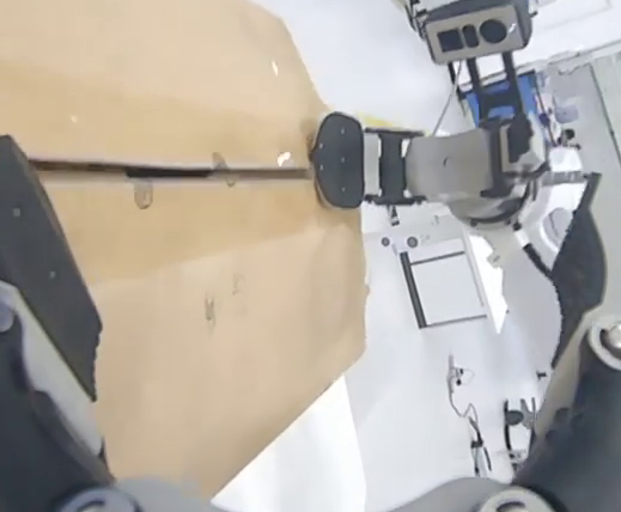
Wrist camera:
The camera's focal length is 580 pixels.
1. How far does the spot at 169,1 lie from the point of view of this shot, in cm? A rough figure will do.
26 centimeters
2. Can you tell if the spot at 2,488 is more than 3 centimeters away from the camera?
Yes
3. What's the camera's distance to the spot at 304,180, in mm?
353 millimeters
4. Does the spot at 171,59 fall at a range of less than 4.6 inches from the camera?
No
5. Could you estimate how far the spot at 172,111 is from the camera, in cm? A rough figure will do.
24 centimeters
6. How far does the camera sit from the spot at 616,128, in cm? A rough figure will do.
650 centimeters
